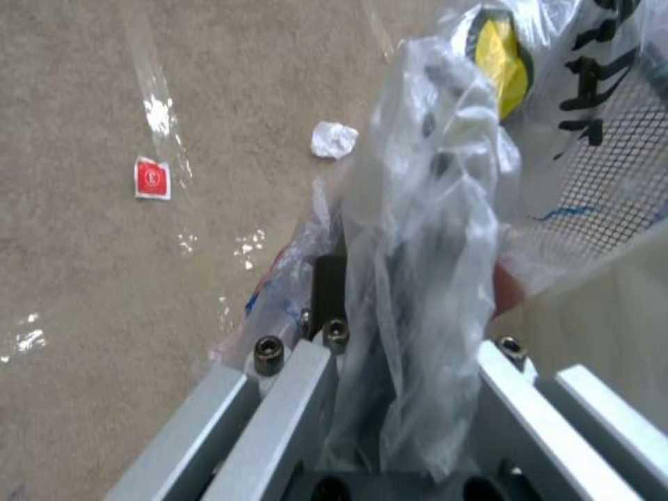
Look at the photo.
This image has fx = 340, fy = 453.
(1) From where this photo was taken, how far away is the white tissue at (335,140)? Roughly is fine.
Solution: 65 centimetres
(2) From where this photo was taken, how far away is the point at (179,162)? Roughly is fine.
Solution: 53 centimetres
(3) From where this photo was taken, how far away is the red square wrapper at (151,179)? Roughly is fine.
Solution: 50 centimetres
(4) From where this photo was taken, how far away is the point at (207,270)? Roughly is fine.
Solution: 50 centimetres
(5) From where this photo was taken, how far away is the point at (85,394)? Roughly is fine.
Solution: 39 centimetres
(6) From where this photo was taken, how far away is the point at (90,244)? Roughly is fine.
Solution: 45 centimetres
